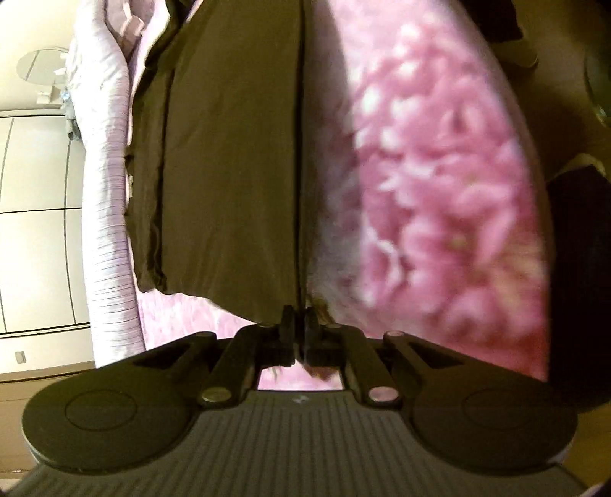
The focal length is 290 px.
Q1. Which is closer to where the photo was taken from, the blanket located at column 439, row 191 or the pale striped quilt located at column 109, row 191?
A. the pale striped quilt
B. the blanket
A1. B

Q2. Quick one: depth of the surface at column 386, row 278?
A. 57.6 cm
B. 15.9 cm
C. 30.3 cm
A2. B

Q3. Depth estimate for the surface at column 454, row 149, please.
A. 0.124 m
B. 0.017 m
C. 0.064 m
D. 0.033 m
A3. A

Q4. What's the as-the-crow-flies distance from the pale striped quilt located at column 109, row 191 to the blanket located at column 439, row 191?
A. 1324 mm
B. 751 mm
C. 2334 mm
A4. B

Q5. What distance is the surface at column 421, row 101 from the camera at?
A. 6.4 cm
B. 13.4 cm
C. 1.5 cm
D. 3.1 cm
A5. B

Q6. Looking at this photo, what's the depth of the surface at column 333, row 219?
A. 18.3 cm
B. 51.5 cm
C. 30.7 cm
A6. A

